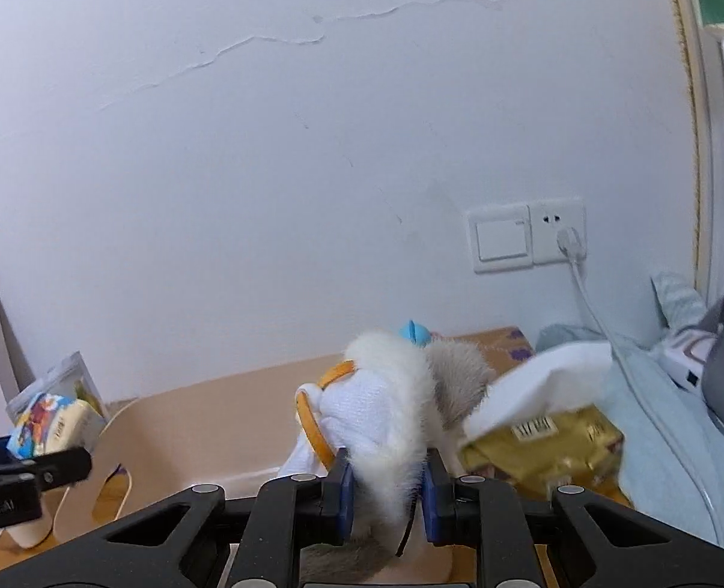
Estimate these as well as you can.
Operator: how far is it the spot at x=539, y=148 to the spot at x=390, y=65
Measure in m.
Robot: Roughly 0.223 metres
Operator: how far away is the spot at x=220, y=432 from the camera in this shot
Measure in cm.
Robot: Roughly 41.8 centimetres
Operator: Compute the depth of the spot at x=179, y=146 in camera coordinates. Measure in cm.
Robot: Roughly 54.5 centimetres
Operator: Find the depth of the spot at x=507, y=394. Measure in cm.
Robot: Roughly 32.4 centimetres
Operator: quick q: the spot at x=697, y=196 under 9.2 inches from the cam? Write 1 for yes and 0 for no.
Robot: 0
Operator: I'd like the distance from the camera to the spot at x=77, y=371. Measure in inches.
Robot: Roughly 18.9 inches
